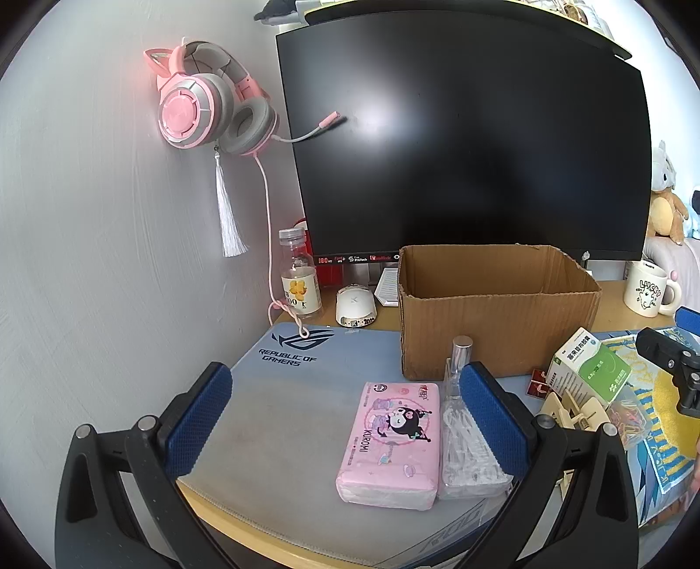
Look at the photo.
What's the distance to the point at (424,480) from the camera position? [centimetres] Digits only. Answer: 13.3
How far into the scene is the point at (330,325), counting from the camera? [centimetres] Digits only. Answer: 41.7
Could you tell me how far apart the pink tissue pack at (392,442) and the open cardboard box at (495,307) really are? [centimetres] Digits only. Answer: 14.2
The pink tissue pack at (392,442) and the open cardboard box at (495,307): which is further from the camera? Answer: open cardboard box
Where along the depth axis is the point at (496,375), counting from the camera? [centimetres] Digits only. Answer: 24.5
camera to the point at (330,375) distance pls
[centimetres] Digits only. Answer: 30.9
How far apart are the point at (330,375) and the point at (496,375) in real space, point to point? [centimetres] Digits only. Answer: 19.1
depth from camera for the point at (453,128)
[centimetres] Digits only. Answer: 27.9
